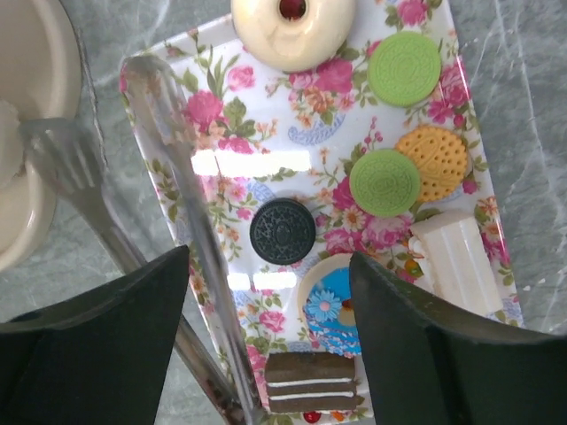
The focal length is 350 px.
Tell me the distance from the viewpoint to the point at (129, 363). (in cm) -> 9.4 cm.
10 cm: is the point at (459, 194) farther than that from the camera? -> Yes.
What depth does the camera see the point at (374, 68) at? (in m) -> 0.217 m.
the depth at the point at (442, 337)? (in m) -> 0.063 m.
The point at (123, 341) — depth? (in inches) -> 3.5 in.
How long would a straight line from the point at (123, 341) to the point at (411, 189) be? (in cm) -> 18.3 cm.
